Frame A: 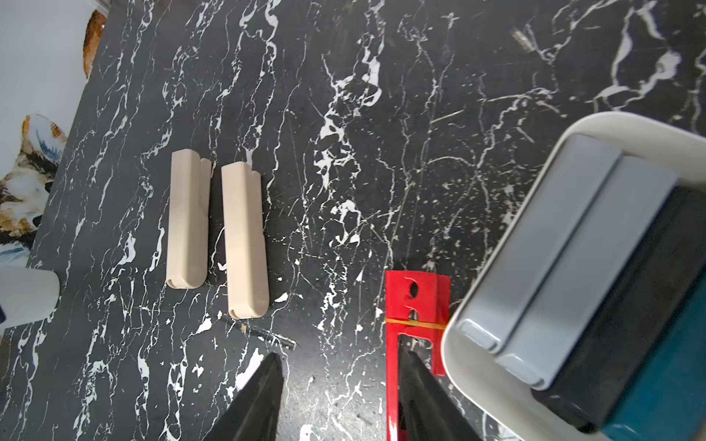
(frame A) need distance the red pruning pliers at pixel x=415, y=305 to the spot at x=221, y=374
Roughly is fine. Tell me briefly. Roughly 8 inches.
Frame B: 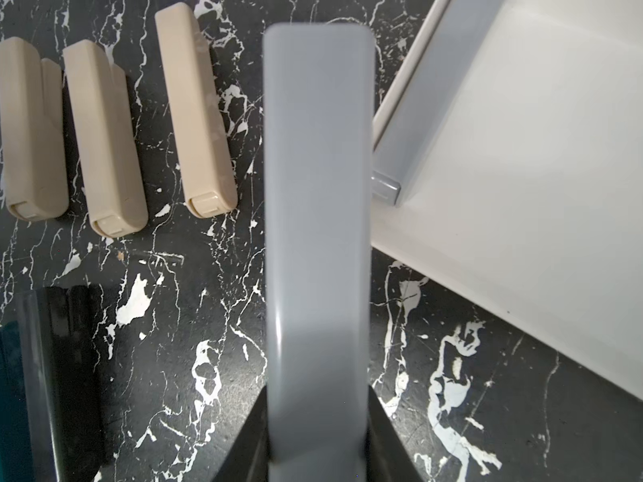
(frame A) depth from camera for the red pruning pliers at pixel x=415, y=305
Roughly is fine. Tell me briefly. Somewhere near 7 inches.
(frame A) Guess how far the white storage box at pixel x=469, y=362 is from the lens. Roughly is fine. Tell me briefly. It's about 6 inches away.
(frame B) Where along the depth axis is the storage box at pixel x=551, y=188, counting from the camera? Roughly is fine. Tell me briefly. I'd say 7 inches.
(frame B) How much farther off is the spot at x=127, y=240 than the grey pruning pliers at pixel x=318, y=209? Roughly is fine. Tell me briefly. Roughly 7 inches.
